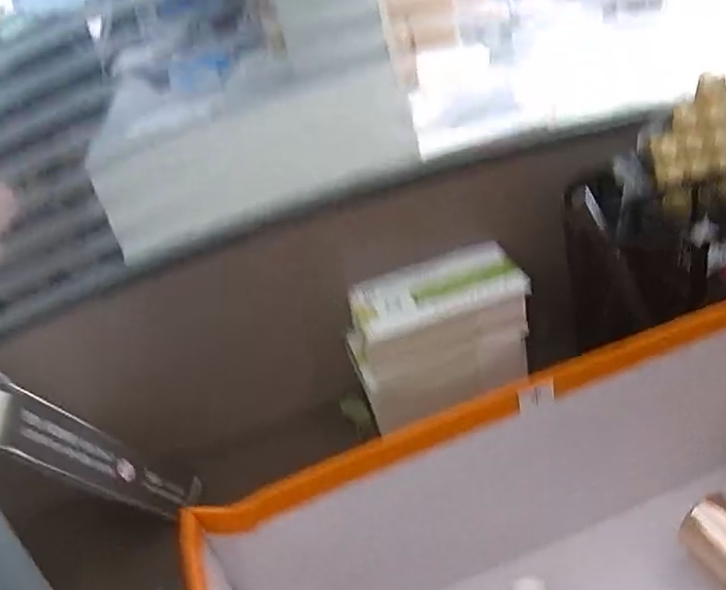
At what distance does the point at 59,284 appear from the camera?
0.392 metres

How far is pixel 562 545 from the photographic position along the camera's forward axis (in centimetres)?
31.4

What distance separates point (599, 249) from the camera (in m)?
0.371

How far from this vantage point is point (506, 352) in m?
0.403

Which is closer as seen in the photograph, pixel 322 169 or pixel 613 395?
pixel 613 395

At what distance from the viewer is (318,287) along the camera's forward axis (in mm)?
420

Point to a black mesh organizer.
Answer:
(723, 222)

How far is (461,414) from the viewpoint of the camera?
0.265 m

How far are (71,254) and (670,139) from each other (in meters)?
0.357

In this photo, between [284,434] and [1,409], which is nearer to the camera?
[1,409]

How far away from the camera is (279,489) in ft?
0.841

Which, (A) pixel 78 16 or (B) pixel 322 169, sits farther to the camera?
(B) pixel 322 169

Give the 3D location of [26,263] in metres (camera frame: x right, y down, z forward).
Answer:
(-0.191, -0.025, 0.381)

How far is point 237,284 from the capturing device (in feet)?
1.338

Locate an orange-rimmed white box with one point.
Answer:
[384,436]

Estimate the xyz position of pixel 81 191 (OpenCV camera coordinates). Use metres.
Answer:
(-0.153, -0.061, 0.372)

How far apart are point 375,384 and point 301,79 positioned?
0.564ft

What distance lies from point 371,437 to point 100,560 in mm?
180

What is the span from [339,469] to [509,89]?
0.249 m
